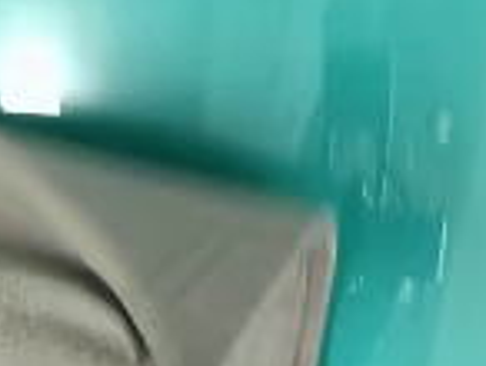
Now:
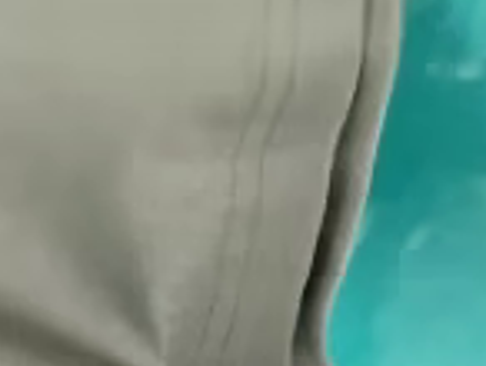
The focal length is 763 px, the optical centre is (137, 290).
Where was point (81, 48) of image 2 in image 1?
out of view
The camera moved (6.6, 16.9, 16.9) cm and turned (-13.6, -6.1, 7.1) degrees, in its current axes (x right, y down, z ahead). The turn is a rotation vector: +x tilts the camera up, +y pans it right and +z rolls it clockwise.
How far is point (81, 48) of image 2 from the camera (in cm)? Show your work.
In image 1: out of view, so can't triangulate
Depth by eye ≈ 20.3 cm
